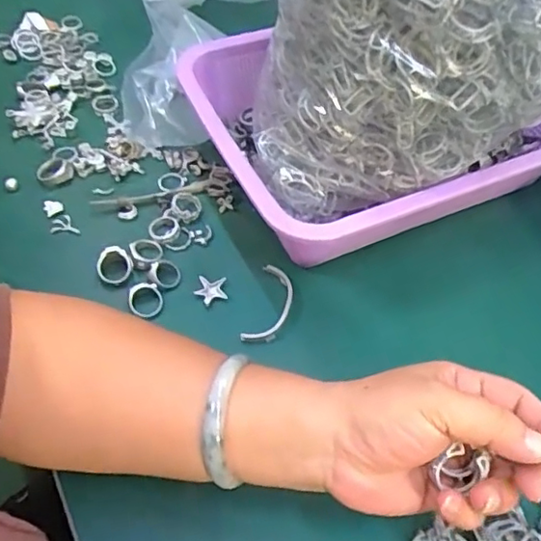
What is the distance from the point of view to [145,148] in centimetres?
49.3

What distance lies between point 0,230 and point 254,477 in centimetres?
27.7

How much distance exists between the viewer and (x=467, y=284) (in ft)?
1.456

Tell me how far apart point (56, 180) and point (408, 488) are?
0.350 metres

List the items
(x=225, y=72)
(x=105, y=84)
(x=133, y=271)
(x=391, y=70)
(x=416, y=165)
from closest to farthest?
(x=391, y=70) → (x=416, y=165) → (x=133, y=271) → (x=225, y=72) → (x=105, y=84)

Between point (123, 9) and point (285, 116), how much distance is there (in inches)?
12.64

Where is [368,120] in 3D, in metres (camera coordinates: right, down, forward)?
(0.062, -0.095, 0.362)

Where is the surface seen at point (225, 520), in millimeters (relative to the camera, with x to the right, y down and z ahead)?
(-25, 141, 335)

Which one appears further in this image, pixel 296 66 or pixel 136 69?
pixel 136 69

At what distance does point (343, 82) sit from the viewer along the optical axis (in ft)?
1.107

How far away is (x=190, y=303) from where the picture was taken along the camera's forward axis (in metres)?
0.418

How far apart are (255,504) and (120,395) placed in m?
0.107

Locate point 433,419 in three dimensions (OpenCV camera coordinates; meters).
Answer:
(0.072, 0.066, 0.259)

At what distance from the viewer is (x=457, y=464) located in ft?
0.966

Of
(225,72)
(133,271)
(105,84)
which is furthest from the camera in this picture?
(105,84)

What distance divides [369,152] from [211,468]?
21.4cm

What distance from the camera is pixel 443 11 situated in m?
0.275

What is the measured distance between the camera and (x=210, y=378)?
0.300 metres

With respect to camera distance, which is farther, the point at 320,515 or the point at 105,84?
the point at 105,84

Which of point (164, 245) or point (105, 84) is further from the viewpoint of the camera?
point (105, 84)

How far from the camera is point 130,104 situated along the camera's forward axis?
0.502 meters

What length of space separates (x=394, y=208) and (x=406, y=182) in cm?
2.6

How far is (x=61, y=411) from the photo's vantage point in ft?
0.998
